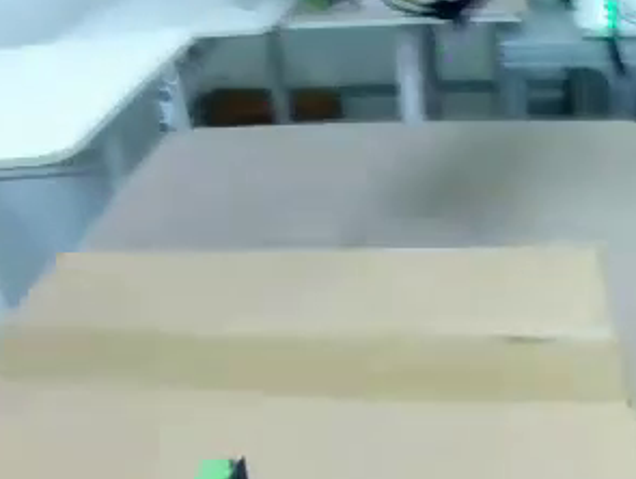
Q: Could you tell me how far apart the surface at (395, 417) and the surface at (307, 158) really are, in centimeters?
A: Approximately 52.5 cm.
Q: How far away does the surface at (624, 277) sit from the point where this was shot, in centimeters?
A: Approximately 59.1 cm.
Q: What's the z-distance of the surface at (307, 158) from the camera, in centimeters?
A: Approximately 84.4 cm.
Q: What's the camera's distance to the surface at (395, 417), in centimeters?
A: Approximately 34.9 cm.
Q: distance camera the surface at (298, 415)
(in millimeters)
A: Approximately 356 mm.
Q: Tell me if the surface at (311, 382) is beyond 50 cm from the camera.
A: No.
